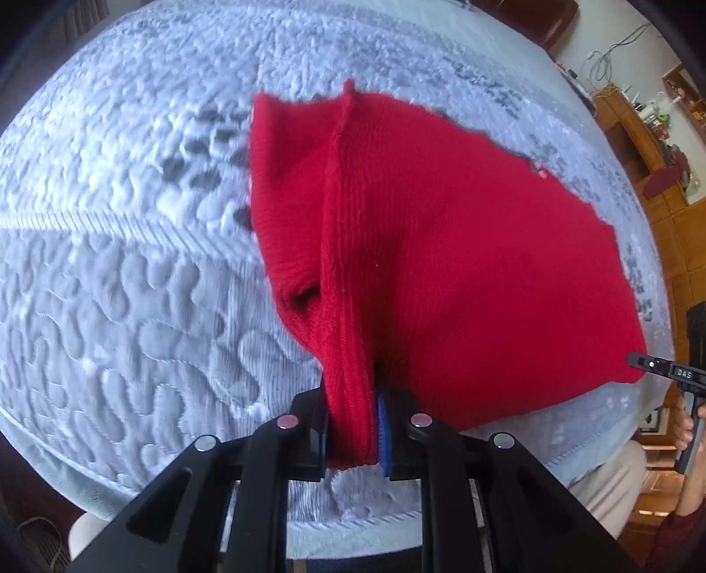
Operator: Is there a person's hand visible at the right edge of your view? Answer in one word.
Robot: Yes
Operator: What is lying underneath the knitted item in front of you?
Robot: A pale quilted bedspread is underneath the red knitted item.
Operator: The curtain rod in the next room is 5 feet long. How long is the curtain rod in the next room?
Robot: The curtain rod in the next room is 5 feet long.
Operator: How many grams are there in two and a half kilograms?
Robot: There are 2,500 grams in two and a half kilograms.
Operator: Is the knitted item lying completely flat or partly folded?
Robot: Partly folded
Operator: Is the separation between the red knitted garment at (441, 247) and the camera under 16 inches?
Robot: yes
